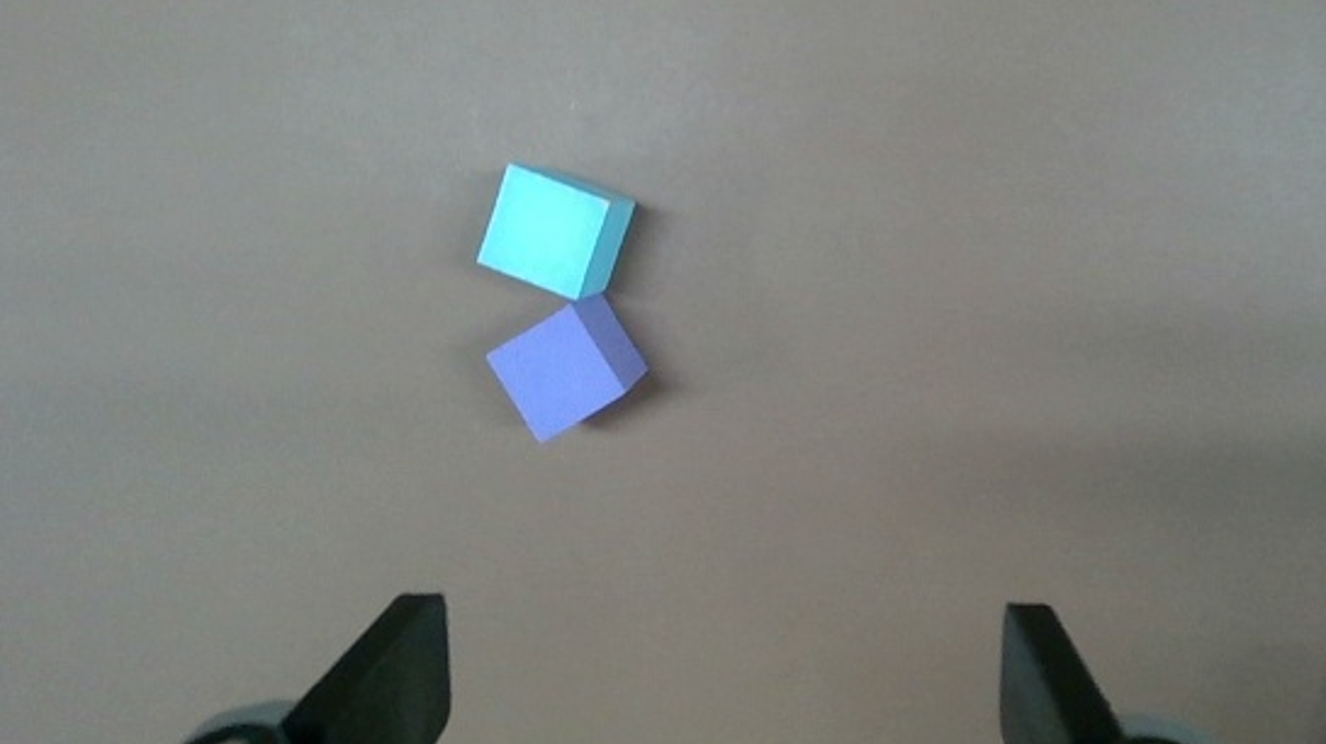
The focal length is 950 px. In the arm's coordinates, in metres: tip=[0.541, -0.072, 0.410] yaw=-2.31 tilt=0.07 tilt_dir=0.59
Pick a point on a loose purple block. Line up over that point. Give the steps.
Loose purple block: at (565, 368)
Spot straight below the gripper: (819, 348)
Offset right in the picture ≈ -0.140 m
Offset up in the picture ≈ -0.003 m
Picture right, in the arm's axes = (cos(yaw), sin(yaw)) = (cos(-2.31), sin(-2.31)) = (-0.674, -0.739)
Picture up, in the arm's axes = (-sin(yaw), cos(yaw)) = (0.739, -0.674)
Move = offset right × picture right + offset up × picture up = -0.140 × (-0.674, -0.739) + (-0.003) × (0.739, -0.674) = (0.092, 0.105) m
Goal = tip + move = (0.541, -0.072) + (0.092, 0.105) = (0.633, 0.033) m
Distance to move = √(0.092² + 0.105²) = 0.140 m
Lined up before the move (within 0.02 m)? 0.140 ≥ 0.02, so no
